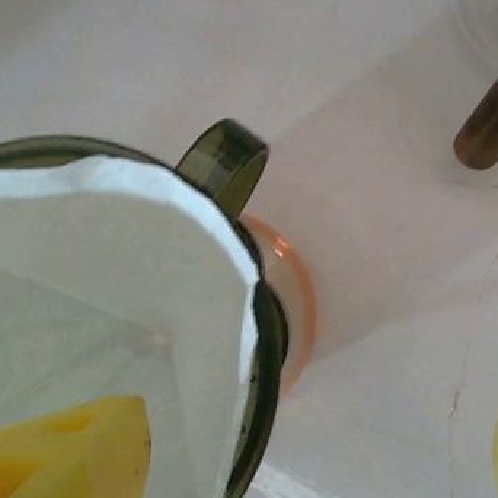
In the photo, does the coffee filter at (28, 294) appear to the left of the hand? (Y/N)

Y

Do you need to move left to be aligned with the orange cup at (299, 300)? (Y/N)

Y

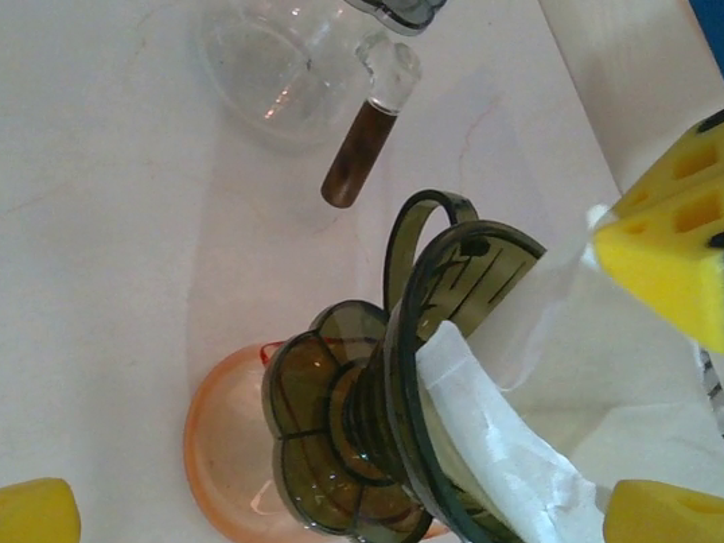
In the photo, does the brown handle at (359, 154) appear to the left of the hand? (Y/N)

N

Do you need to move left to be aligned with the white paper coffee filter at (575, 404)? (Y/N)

N

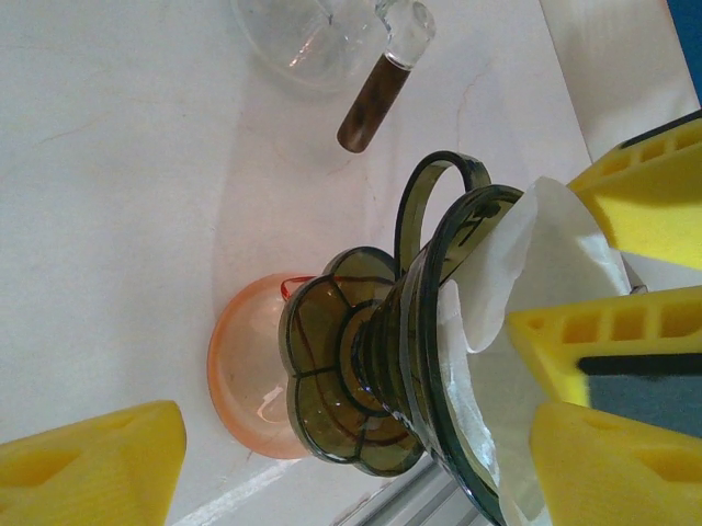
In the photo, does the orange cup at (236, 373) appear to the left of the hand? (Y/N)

Y

